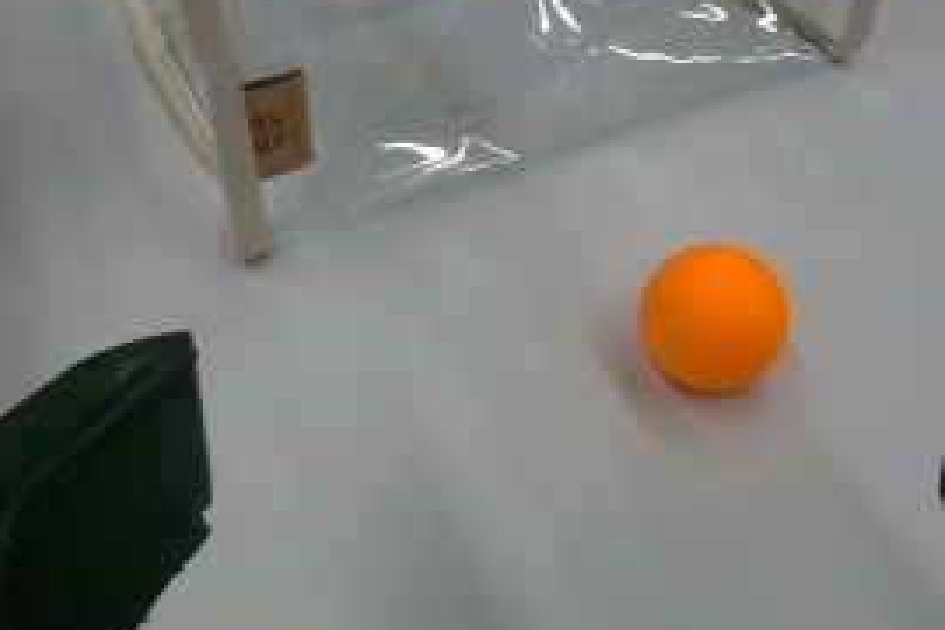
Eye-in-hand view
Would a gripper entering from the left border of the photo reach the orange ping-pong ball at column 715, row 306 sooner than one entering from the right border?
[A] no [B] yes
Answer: A
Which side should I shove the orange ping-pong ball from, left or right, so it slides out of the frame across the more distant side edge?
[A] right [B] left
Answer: A
